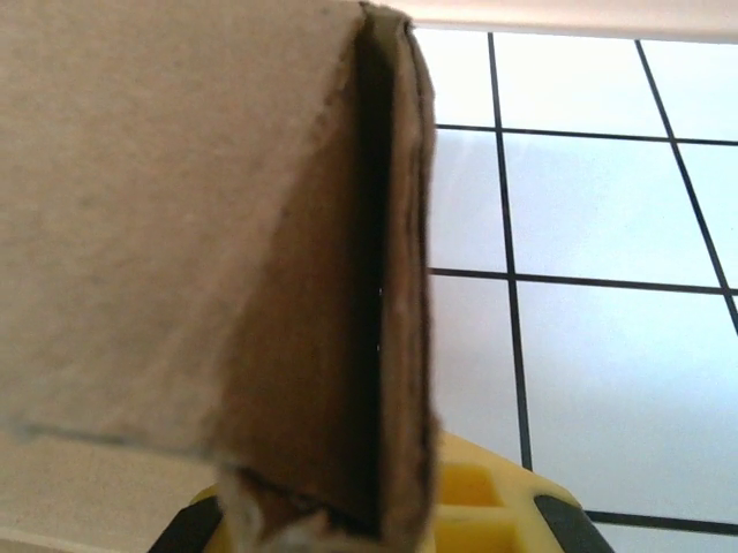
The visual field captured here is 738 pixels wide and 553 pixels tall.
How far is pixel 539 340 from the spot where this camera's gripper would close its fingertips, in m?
0.129

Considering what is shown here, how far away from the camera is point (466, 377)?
191mm

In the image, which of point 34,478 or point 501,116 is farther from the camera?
point 501,116

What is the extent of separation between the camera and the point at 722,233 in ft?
0.746

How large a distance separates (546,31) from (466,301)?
0.741ft

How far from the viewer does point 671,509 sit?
0.542ft

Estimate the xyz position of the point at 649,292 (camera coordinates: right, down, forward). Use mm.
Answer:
(131, 5, 211)

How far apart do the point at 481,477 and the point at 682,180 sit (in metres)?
0.249

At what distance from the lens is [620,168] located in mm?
250

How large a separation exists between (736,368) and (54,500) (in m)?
0.277

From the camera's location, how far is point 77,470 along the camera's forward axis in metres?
0.170

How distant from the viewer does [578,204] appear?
23.7 centimetres

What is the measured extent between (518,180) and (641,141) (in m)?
0.082

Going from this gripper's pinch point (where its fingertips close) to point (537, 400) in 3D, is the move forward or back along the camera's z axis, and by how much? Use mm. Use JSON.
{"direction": "forward", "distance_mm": 93}

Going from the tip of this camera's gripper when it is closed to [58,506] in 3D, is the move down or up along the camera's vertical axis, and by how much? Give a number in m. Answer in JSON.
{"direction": "down", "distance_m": 0.048}

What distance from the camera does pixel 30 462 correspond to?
171mm

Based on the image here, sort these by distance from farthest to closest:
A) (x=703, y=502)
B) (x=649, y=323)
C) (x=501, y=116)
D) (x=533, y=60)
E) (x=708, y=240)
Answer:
(x=533, y=60)
(x=501, y=116)
(x=708, y=240)
(x=649, y=323)
(x=703, y=502)

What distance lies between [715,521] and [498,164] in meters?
0.183

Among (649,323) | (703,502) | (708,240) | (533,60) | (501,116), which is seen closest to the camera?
(703,502)

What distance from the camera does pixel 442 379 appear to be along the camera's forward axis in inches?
7.50

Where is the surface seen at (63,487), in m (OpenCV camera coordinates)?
(-0.114, 0.077, 0.168)

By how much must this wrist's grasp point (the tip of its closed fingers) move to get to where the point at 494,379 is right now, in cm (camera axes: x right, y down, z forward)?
(5.0, 0.7, 9.7)

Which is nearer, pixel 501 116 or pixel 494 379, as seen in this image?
pixel 494 379

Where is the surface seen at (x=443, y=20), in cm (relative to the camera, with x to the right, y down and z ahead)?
(5.3, -18.7, 32.3)

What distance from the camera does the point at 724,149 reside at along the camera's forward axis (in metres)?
0.257

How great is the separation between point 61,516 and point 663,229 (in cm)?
29.1

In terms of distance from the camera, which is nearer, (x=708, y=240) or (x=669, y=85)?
(x=708, y=240)
